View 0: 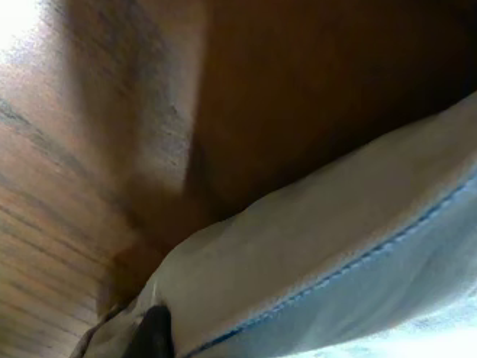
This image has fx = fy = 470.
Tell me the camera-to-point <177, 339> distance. 3 inches
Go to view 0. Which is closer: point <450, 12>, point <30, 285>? Point <450, 12>
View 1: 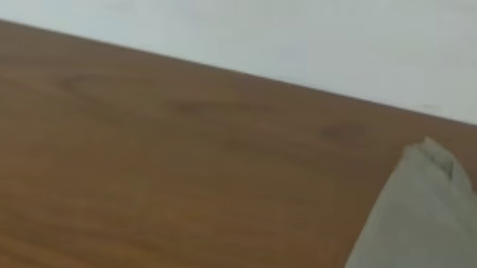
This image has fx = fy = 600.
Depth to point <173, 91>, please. 22 inches
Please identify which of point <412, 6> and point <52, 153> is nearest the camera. Point <52, 153>
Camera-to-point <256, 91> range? 23 inches
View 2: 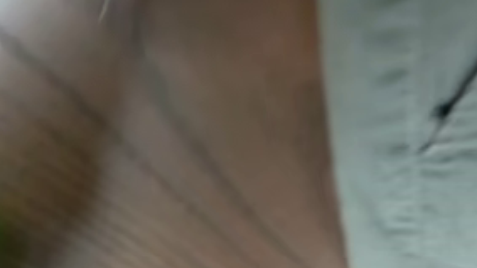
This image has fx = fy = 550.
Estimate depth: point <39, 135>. 6 inches
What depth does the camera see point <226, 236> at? 8 inches
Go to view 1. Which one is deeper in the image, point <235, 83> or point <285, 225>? Point <235, 83>
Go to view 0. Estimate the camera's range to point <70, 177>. 4 inches
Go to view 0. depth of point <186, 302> 4 inches
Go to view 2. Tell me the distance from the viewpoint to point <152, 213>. 7 inches
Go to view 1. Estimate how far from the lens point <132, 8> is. 24 inches
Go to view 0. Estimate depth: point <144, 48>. 3 inches
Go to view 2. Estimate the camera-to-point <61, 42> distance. 6 inches
